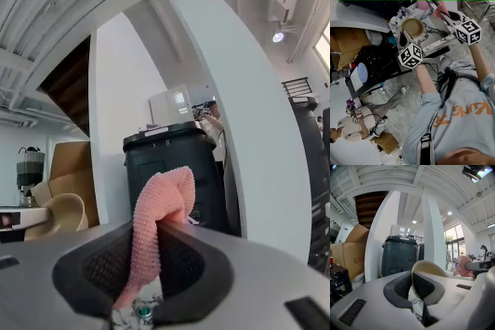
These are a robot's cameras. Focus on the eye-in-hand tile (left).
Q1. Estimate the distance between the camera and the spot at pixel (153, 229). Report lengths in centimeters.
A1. 9.8 cm

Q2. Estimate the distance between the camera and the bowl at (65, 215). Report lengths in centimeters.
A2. 21.0 cm

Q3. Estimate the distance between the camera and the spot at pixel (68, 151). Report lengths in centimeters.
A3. 76.8 cm

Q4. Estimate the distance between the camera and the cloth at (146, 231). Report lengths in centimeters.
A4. 9.6 cm

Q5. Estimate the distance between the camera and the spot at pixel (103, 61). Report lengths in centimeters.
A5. 103.5 cm

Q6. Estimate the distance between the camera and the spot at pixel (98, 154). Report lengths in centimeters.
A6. 89.3 cm

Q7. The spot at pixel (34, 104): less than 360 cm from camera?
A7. Yes

